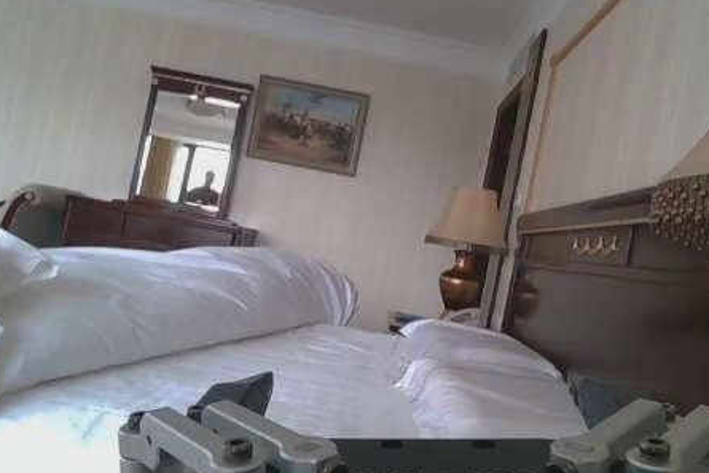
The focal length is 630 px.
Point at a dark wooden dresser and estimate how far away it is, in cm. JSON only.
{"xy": [93, 222], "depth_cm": 401.4}
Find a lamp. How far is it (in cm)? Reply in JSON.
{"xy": [469, 225], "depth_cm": 314.4}
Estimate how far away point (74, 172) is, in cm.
449.3
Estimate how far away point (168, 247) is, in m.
4.025
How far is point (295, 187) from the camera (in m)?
4.536
